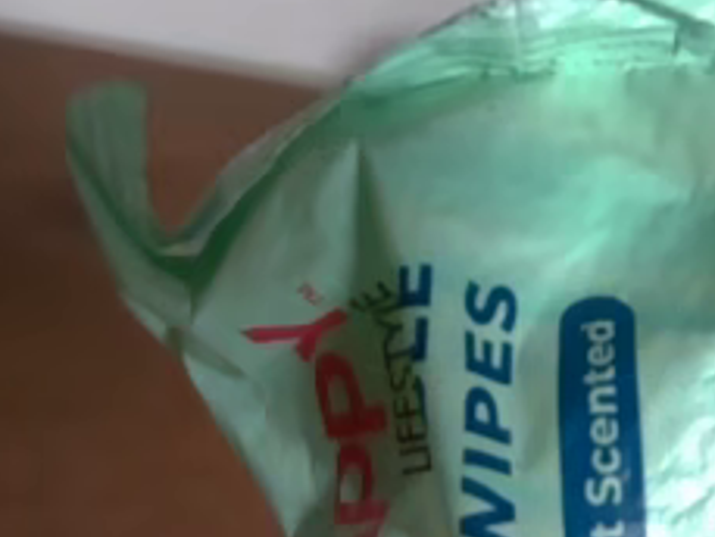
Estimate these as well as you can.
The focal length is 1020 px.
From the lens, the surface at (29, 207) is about 0.52 m away.
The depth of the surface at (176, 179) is 0.55 m.
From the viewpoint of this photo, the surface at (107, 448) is 0.47 m away.
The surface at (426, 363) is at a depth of 0.08 m.
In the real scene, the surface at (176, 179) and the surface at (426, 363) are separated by 0.48 m, point to point.
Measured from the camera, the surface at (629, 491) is 0.08 m away.
